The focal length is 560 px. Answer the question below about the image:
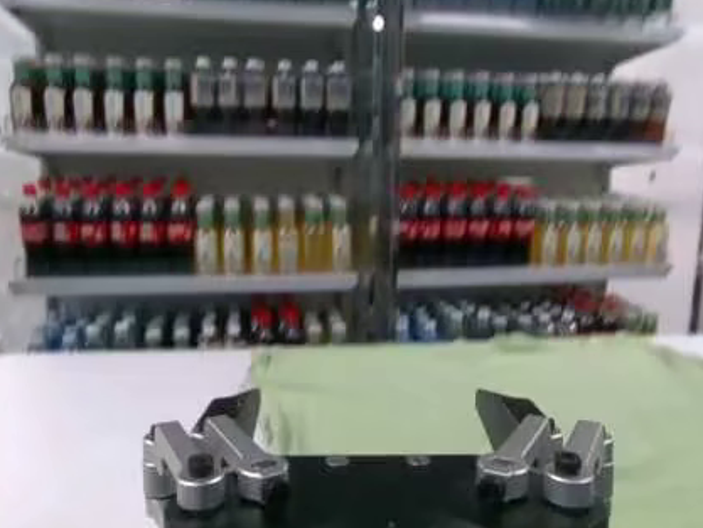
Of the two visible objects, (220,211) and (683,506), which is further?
(220,211)

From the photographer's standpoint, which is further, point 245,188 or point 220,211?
point 245,188

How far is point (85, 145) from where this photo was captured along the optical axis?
1.331 meters

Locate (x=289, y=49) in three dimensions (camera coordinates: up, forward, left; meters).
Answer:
(0.632, 1.633, 0.186)

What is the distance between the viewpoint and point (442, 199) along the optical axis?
5.201 ft

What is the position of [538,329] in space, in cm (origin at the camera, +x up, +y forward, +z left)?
(-19.4, 164.9, -55.2)

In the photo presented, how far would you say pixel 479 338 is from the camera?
63.69 inches

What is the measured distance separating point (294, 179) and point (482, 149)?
592 millimetres

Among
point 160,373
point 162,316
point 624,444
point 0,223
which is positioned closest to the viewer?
point 624,444

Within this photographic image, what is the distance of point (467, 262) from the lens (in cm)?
161.0

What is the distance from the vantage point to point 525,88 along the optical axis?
5.182 feet

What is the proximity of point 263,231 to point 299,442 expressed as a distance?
40.76 inches

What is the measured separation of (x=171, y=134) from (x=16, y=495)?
1.149 meters

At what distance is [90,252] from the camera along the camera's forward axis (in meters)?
1.389

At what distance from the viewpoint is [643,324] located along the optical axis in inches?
67.23

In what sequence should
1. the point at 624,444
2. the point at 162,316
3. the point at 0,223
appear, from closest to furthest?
the point at 624,444, the point at 0,223, the point at 162,316

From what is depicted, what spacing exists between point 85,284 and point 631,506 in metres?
1.293

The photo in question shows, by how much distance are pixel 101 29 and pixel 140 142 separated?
42.1cm

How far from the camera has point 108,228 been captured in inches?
54.52

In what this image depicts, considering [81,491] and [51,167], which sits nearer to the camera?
[81,491]

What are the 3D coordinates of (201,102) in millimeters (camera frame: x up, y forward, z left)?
(413, 1404, 385)

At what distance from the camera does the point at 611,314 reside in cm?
168.3

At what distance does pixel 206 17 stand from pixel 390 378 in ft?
3.686
